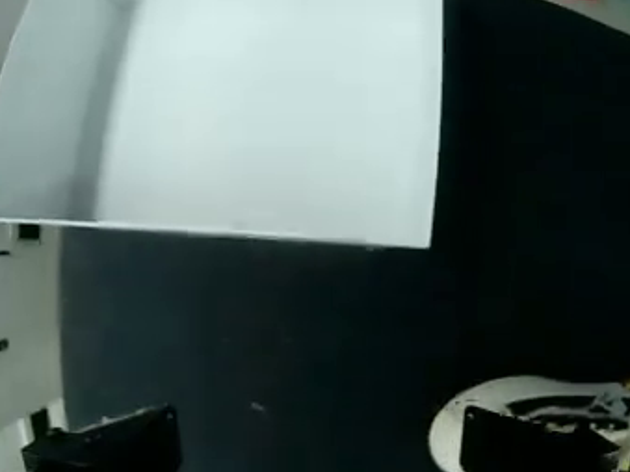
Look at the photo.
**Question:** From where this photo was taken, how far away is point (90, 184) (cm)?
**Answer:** 39.5 cm

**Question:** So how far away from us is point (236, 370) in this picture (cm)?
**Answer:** 36.6 cm

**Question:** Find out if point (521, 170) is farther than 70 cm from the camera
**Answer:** nope

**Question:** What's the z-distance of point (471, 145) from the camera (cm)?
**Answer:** 34.9 cm

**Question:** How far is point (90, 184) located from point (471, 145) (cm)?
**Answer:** 40.7 cm

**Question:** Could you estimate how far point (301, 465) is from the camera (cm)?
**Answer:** 35.6 cm

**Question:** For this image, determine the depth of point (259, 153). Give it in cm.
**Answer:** 37.1 cm

